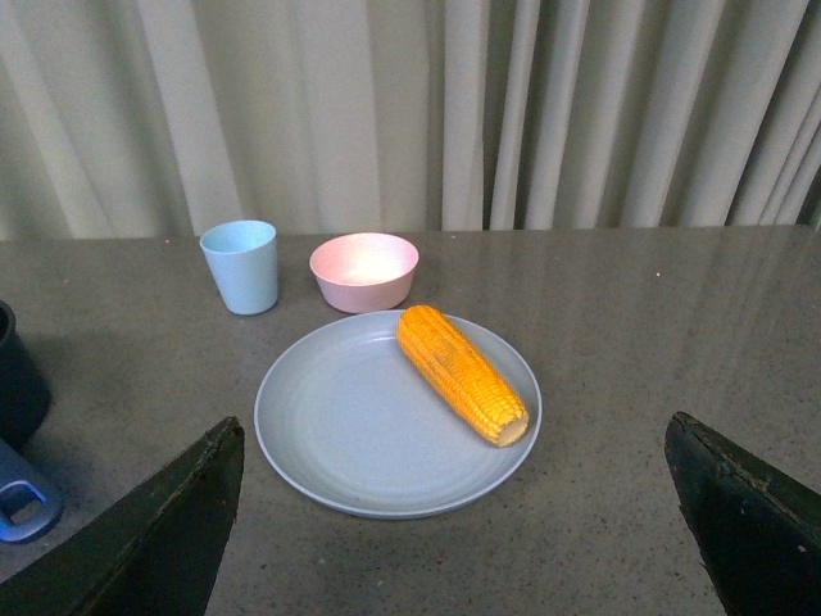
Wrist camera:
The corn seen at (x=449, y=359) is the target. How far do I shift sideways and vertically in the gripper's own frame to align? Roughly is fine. 0.02 m to the right, then 0.17 m down.
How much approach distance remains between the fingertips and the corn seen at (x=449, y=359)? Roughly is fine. About 0.27 m.
